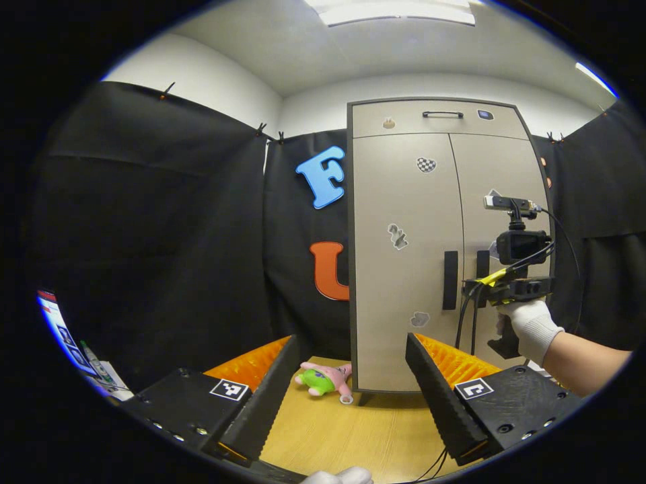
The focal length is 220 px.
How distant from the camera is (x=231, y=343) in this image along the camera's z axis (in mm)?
796

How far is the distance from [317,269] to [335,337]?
38.2cm

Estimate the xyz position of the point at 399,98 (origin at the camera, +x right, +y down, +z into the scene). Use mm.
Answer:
(189, -454, 441)

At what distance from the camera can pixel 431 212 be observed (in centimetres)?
41.6

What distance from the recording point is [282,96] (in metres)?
1.68

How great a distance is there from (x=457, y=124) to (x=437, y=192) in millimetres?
236

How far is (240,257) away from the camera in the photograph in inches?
36.22

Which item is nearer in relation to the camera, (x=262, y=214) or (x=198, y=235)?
(x=198, y=235)

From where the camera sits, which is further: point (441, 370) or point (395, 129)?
point (395, 129)

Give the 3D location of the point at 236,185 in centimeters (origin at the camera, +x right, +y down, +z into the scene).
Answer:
(-40.4, -29.1, 90.6)

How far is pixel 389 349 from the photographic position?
44.4 cm

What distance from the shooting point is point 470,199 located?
385 millimetres

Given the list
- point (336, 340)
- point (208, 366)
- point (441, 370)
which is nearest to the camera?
point (441, 370)

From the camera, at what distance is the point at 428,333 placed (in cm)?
41.2

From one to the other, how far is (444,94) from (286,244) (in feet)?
5.76

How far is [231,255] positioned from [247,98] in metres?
1.47

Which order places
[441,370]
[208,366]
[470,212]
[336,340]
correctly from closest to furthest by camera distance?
[441,370]
[470,212]
[208,366]
[336,340]

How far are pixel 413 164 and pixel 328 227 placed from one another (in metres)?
0.57

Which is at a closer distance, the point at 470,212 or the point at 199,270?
the point at 470,212

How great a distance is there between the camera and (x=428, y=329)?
41.3 centimetres

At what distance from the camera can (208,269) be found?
30.15 inches

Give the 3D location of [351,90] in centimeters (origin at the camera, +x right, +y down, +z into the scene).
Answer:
(17.9, -150.7, 143.2)

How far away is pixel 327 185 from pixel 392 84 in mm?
1386
